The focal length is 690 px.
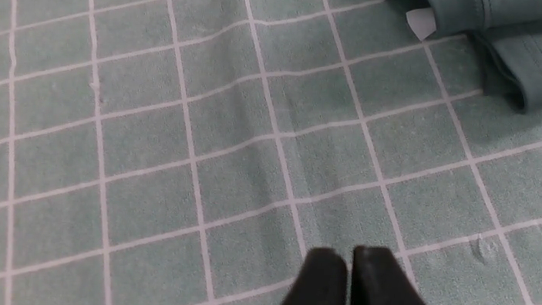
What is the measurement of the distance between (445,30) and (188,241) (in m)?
0.167

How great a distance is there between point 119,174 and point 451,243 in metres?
0.174

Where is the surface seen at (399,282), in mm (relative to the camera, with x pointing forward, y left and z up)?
(100, -19, -19)

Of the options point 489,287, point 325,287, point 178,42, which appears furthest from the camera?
point 178,42

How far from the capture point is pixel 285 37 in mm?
404

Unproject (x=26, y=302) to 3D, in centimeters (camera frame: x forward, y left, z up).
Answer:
(34.7, 11.5, -7.1)

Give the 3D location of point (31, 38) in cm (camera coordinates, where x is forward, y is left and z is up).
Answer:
(43.0, 14.3, 6.9)

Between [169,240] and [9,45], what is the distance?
0.169 m

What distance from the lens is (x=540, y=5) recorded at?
343mm

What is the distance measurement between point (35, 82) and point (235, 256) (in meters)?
0.164

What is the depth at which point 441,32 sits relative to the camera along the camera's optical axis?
349mm

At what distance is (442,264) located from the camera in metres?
0.324

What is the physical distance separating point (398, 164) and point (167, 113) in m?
0.130

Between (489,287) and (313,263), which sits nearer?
(313,263)

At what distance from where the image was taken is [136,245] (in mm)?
353

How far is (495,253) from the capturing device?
1.059 feet

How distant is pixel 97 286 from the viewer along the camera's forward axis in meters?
0.345

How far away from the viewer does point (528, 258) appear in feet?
1.047

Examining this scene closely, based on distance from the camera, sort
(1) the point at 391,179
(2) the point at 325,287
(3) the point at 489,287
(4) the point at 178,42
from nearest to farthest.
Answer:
1. (2) the point at 325,287
2. (3) the point at 489,287
3. (1) the point at 391,179
4. (4) the point at 178,42

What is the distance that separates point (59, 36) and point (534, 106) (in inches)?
10.89

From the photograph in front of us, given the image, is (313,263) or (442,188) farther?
(442,188)

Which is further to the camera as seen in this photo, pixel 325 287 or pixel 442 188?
pixel 442 188

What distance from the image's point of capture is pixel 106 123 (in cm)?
39.2
